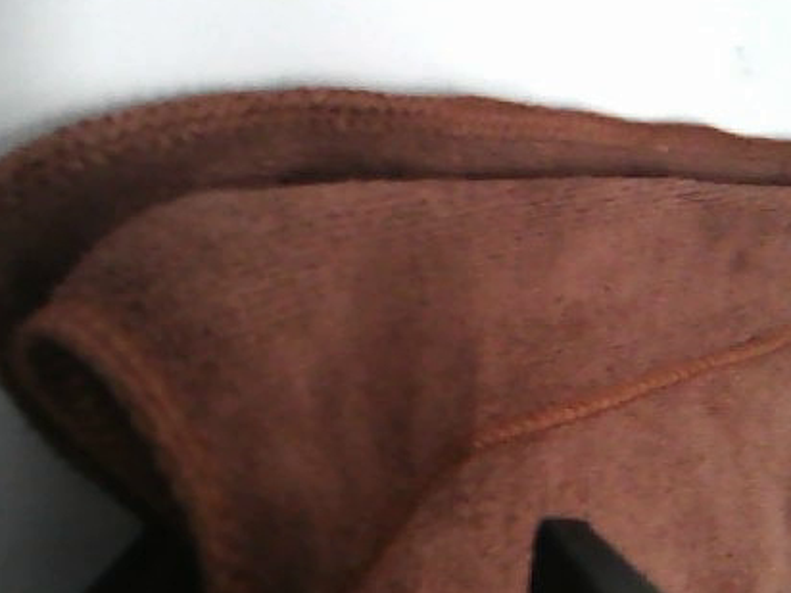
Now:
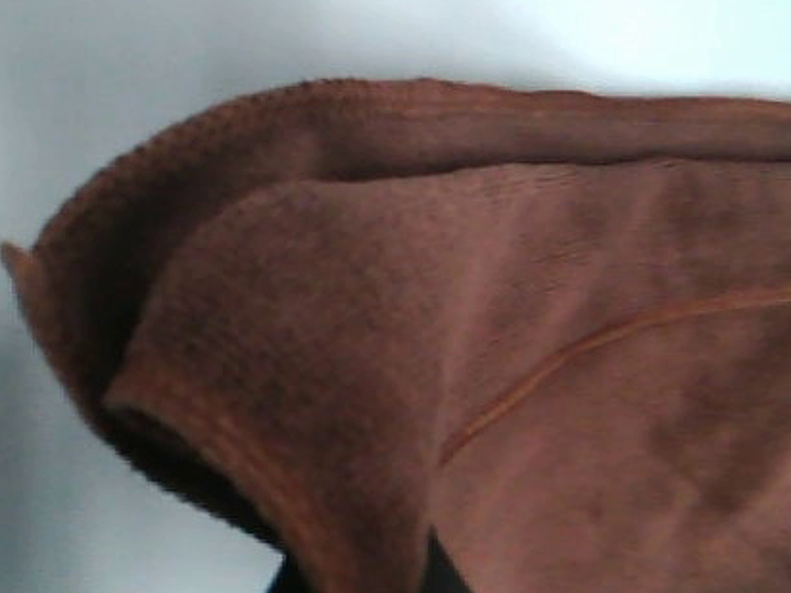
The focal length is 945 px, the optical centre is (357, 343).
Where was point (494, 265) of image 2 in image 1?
[348, 273]
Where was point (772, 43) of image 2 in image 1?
out of view
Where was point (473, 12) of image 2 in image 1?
out of view
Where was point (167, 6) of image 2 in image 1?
out of view
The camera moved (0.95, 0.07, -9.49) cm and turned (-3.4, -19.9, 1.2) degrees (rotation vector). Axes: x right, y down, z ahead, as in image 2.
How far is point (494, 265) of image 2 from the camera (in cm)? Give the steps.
Same point in image 1: (348, 273)
Lens distortion: small
Corrected for the turn = (348, 273) rotated by (3.4, 19.9, -1.2) degrees = (688, 206)
Shift in x = 688 − 494 = 194 px
Pixels from centre = 688 − 357 = 331 px
Depth = (focal length × move right − pixels from centre × move ahead) / shift = (945 × 0.95 − 331 × (-9.49)) / 194 = (897.75 − (-3141.19)) / 194 = 4038.94 / 194 = 20.8 cm
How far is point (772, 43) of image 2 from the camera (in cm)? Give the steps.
Same point in image 1: out of view, so can't triangulate
Estimated depth ≈ 23.0 cm
